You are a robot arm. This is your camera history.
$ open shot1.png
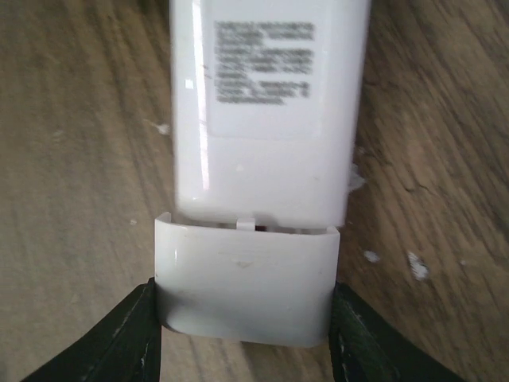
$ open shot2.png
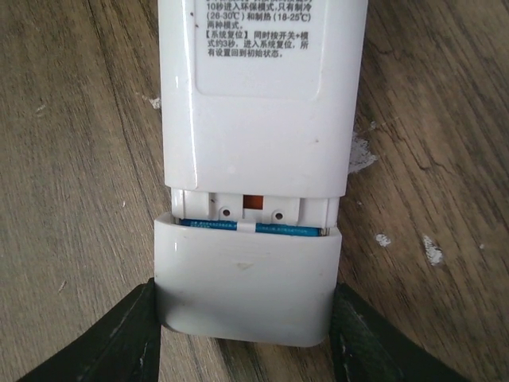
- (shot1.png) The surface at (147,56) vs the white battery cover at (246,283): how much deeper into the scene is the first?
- approximately 54 millimeters
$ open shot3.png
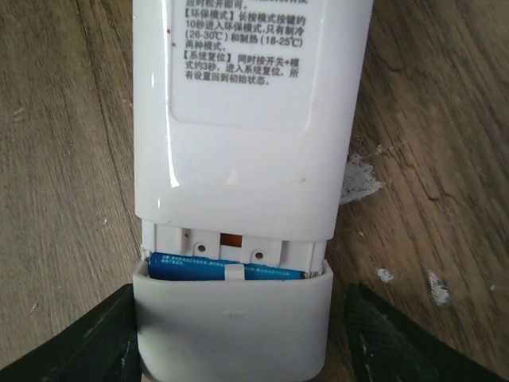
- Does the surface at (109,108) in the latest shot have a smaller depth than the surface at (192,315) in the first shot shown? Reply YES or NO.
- NO
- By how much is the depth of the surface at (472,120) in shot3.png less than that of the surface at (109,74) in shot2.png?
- 30 millimeters
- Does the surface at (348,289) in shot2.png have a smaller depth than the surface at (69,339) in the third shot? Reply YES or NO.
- NO
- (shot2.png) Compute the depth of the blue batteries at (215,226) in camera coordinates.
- approximately 90 millimeters
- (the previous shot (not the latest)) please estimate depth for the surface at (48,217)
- approximately 128 millimeters
